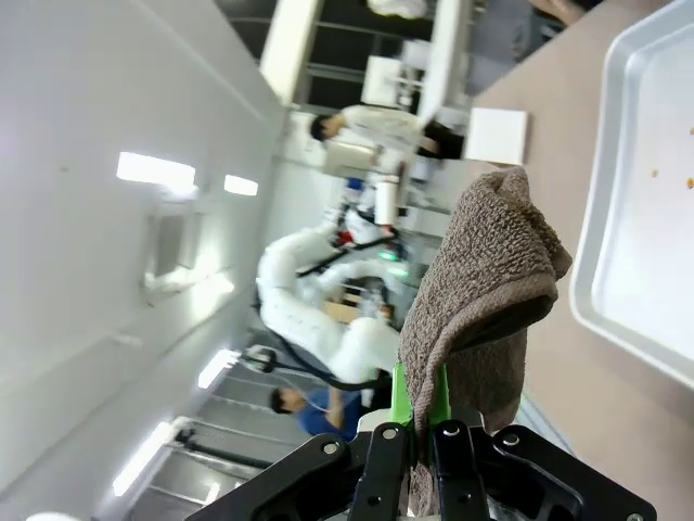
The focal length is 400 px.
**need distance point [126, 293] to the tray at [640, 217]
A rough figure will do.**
around 2.9 metres

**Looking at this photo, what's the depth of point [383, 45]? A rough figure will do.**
around 6.0 metres

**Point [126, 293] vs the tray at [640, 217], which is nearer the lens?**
the tray at [640, 217]

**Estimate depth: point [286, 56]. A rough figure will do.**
around 5.8 metres

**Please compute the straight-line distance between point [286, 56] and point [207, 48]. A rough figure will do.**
around 3.2 metres

